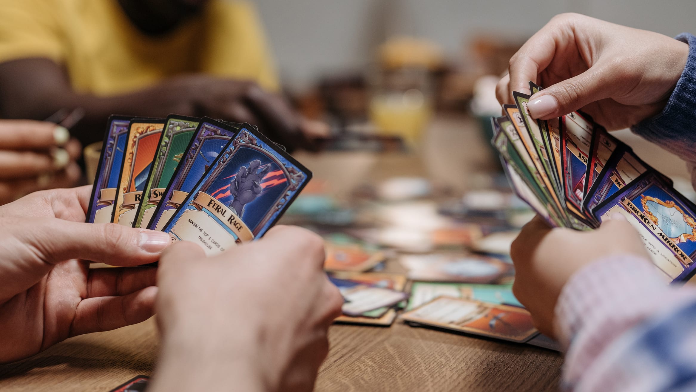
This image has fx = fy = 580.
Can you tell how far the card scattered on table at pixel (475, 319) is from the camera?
Approximately 419 mm.
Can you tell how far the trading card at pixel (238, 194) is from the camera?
Approximately 362 mm.
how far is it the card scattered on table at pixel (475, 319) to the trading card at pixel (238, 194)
Approximately 193 mm.
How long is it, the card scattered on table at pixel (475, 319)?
Approximately 98 mm.
